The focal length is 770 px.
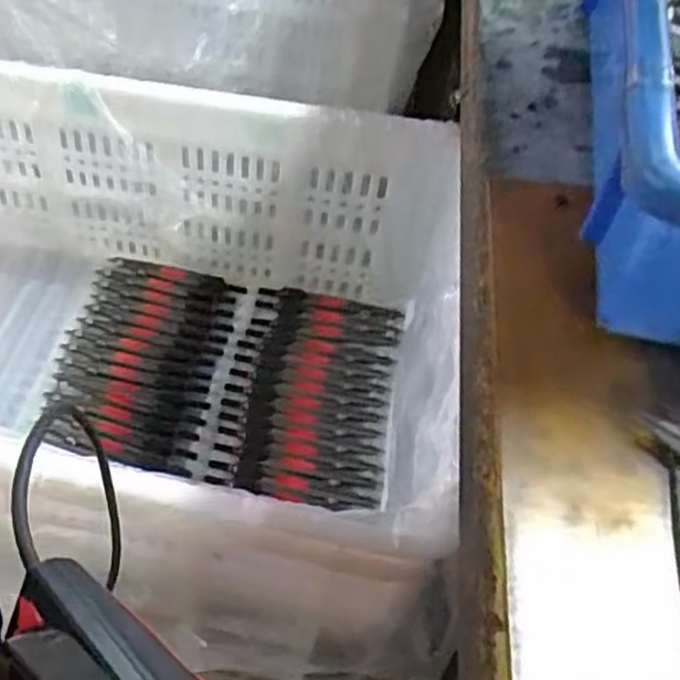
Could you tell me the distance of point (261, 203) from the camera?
0.644 m

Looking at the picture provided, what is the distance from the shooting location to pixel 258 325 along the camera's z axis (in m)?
0.689

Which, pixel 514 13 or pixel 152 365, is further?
pixel 152 365

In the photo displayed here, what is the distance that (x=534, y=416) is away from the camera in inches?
10.97

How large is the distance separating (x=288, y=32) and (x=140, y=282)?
0.950 feet

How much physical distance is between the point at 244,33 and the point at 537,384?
2.002 feet

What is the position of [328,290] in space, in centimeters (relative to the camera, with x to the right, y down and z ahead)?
(-1.5, -4.2, 71.0)

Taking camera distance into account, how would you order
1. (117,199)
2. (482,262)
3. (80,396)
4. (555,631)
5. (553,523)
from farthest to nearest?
(117,199) → (80,396) → (482,262) → (553,523) → (555,631)

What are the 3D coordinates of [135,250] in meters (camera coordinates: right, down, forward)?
(-0.194, -0.083, 0.712)

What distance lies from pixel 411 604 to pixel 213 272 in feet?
1.288

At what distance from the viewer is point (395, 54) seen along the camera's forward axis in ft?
2.703

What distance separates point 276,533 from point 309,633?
14.4 cm

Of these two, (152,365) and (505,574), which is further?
(152,365)

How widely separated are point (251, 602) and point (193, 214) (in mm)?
336

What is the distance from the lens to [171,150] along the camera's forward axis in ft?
2.033

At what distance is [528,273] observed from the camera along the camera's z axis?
327 mm

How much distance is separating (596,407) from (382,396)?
36.8 centimetres

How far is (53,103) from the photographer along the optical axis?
1.941ft

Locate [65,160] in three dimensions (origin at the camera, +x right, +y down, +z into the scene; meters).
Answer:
(-0.233, -0.150, 0.639)

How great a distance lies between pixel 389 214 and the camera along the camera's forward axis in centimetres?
64.7

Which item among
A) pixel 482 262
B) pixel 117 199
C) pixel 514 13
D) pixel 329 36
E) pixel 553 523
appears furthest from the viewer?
pixel 329 36

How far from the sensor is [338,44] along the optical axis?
0.815 m

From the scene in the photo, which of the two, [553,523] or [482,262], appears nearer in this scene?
[553,523]
